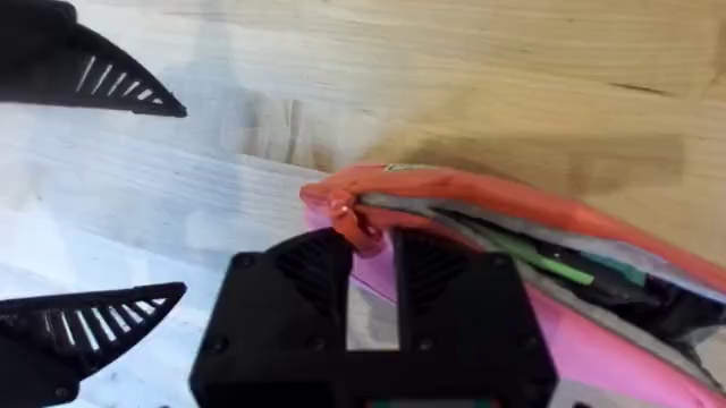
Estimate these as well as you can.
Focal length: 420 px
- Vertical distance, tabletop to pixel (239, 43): 0.0cm
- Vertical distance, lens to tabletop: 27.9cm
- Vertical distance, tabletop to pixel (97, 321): 11.5cm
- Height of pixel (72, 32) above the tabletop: 12.3cm
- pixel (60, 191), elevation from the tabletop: 0.0cm
